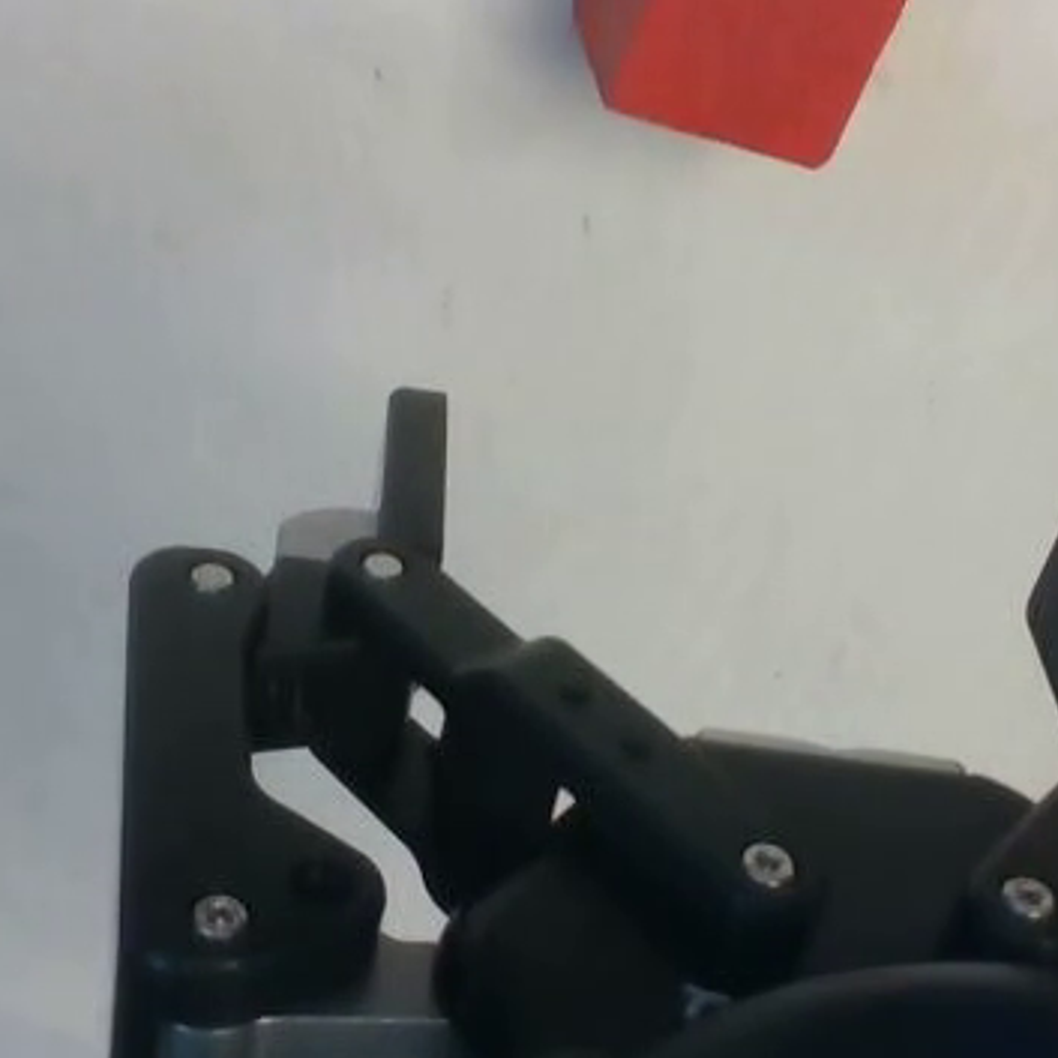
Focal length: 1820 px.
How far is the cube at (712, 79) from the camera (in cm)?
34.9
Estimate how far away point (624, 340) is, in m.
0.444
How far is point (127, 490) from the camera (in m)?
0.455
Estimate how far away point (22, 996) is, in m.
0.576
